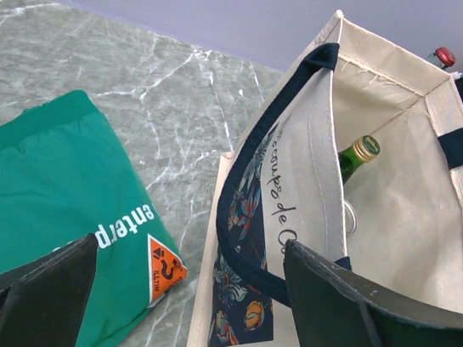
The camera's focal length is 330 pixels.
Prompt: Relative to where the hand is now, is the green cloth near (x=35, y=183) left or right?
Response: left

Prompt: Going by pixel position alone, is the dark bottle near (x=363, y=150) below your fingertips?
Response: no

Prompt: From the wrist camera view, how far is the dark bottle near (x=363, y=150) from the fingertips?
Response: 28.8cm

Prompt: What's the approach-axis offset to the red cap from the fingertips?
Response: 32.1cm

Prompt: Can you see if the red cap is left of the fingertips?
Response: no

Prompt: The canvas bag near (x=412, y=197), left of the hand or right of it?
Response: right

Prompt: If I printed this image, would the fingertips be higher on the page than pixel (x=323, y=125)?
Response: no

